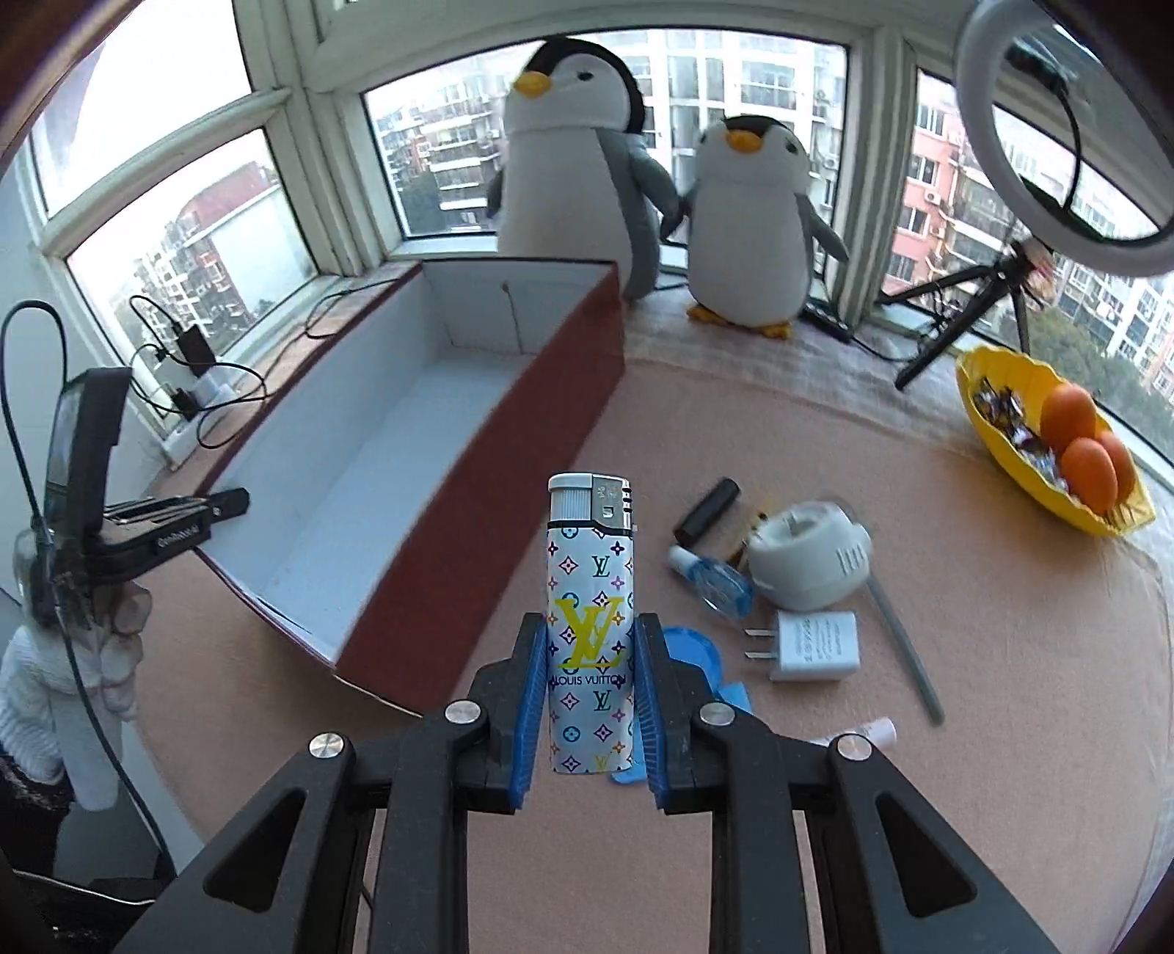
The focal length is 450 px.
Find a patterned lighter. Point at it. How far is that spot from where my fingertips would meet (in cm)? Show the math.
Where the fingertips would meet: pixel (593, 635), depth ≈ 12.9 cm
Patterned lighter: pixel (588, 531), depth ≈ 11.7 cm
Ahead = object depth - fingertip depth = 11.7 - 12.9 = -1.2 cm
Right of the fingertips ≈ -0.1 cm
Down from the fingertips ≈ -3.1 cm
Total distance = sqrt(ahead^2 + right^2 + down^2) = sqrt((-1.2)^2 + (-0.1)^2 + (-3.1)^2) = 3.3 cm
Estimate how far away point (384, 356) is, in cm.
34.8
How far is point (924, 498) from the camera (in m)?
0.275
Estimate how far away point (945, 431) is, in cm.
31.1
